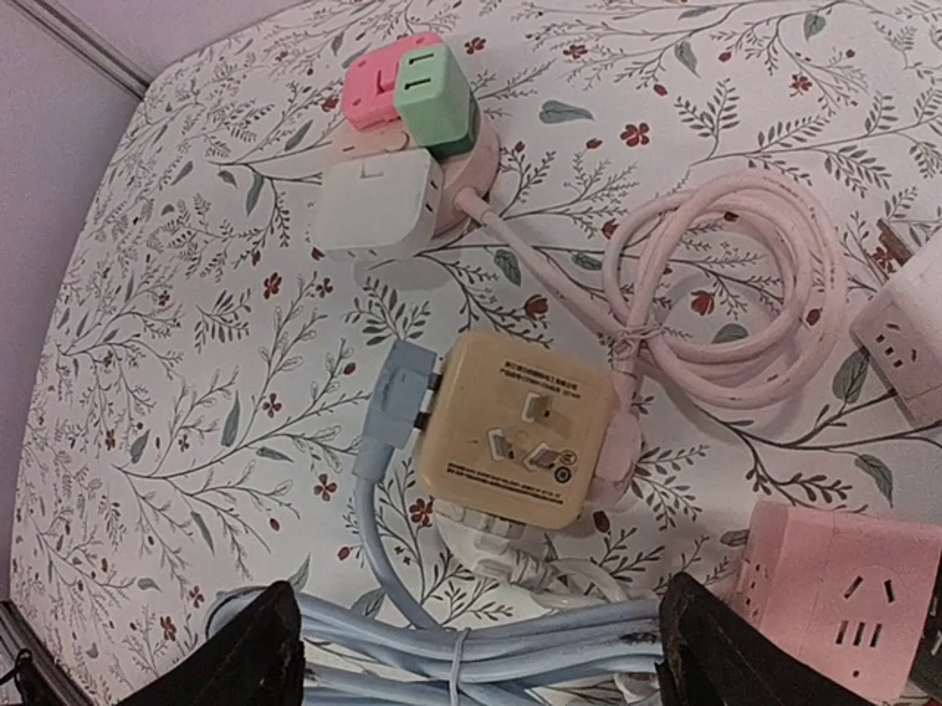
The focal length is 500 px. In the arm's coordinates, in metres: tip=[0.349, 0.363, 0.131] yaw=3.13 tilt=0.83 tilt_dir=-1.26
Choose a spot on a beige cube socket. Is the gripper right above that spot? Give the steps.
Beige cube socket: at (511, 440)
Spot straight below the gripper: (567, 561)
Offset right in the picture ≈ -0.006 m
Offset up in the picture ≈ 0.044 m
Picture right, in the arm's axes = (cos(yaw), sin(yaw)) = (cos(3.13), sin(3.13)) = (-1.000, 0.012)
Picture up, in the arm's axes = (-sin(yaw), cos(yaw)) = (-0.012, -1.000)
Move = offset right × picture right + offset up × picture up = -0.006 × (-1.000, 0.012) + 0.044 × (-0.012, -1.000) = (0.005, -0.044) m
Target = tip + move = (0.349, 0.363) + (0.005, -0.044) = (0.354, 0.319) m
Length of the move = √(0.005² + (-0.044)²) = 0.044 m
Lined up (within 0.02 m)? 0.044 ≥ 0.02, so no
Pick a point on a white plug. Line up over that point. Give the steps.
White plug: at (377, 205)
Spot straight below the gripper: (567, 561)
Offset right in the picture ≈ -0.069 m
Offset up in the picture ≈ 0.160 m
Picture right, in the arm's axes = (cos(yaw), sin(yaw)) = (cos(3.13), sin(3.13)) = (-1.000, 0.012)
Picture up, in the arm's axes = (-sin(yaw), cos(yaw)) = (-0.012, -1.000)
Move = offset right × picture right + offset up × picture up = -0.069 × (-1.000, 0.012) + 0.160 × (-0.012, -1.000) = (0.067, -0.161) m
Target = tip + move = (0.349, 0.363) + (0.067, -0.161) = (0.416, 0.202) m
Length of the move = √(0.067² + (-0.161)²) = 0.174 m
Lined up already (within 0.02 m)? 0.174 ≥ 0.02, so no
